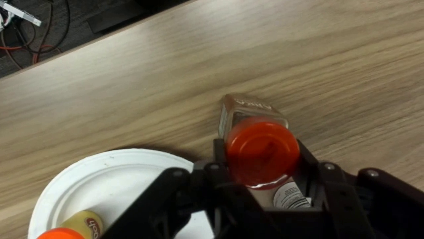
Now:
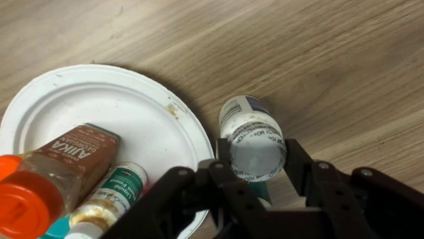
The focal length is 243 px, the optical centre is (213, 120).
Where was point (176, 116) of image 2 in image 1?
hidden
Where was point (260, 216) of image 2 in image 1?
on the gripper
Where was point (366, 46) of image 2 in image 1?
[372, 146]
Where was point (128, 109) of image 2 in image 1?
hidden
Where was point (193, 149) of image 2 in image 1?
hidden
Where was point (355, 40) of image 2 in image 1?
[364, 141]
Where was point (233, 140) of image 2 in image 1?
moved
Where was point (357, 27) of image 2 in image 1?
[367, 131]
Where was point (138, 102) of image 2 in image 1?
hidden
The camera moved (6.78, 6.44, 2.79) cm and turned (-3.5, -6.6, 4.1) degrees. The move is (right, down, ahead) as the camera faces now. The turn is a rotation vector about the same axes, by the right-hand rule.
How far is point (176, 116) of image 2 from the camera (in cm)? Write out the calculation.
In image 1: hidden, so can't triangulate
Depth by eye ≈ 22.2 cm
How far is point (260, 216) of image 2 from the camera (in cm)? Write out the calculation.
In image 1: it moves with the camera, so can't triangulate
Depth by eye ≈ 8.2 cm
